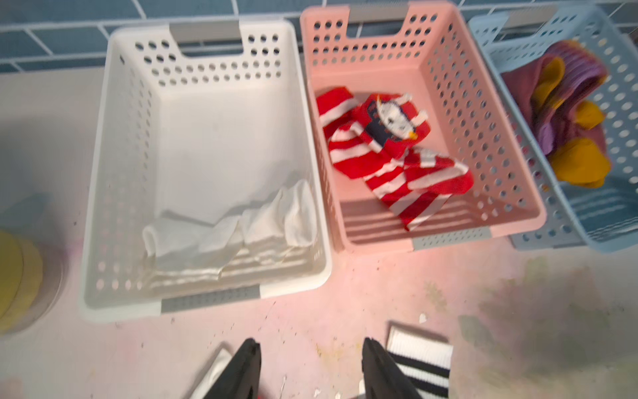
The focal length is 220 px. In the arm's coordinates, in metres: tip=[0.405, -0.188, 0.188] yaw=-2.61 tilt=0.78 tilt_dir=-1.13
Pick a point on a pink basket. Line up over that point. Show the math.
Pink basket: at (483, 120)
Where the gripper would land: (299, 308)
Error right in the image: about 0.220 m
Error up in the image: about 0.201 m
Image right, in the arm's axes = (cos(yaw), sin(yaw)) = (cos(-2.61), sin(-2.61)) = (-0.862, -0.507)
Image up, in the arm's axes = (-sin(yaw), cos(yaw)) = (0.507, -0.862)
Move = error right * image right + error up * image up = 0.220 * (-0.862, -0.507) + 0.201 * (0.507, -0.862) = (-0.088, -0.285) m
Goal = tip + move = (0.405, -0.188) + (-0.088, -0.285) = (0.317, -0.473) m
Length of the move = sqrt((-0.088)^2 + (-0.285)^2) = 0.298 m
Lined up before moving (within 0.02 m)? 0.298 >= 0.02, so no
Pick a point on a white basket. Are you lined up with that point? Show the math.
White basket: at (103, 173)
Where the gripper would land: (299, 308)
Error right in the image: about -0.193 m
Error up in the image: about 0.123 m
Image right, in the arm's axes = (cos(yaw), sin(yaw)) = (cos(-2.61), sin(-2.61)) = (-0.862, -0.507)
Image up, in the arm's axes = (-sin(yaw), cos(yaw)) = (0.507, -0.862)
Move = error right * image right + error up * image up = -0.193 * (-0.862, -0.507) + 0.123 * (0.507, -0.862) = (0.229, -0.008) m
Goal = tip + move = (0.405, -0.188) + (0.229, -0.008) = (0.634, -0.196) m
Length of the move = sqrt(0.229^2 + (-0.008)^2) = 0.229 m
Lined up (within 0.02 m)? 0.229 >= 0.02, so no
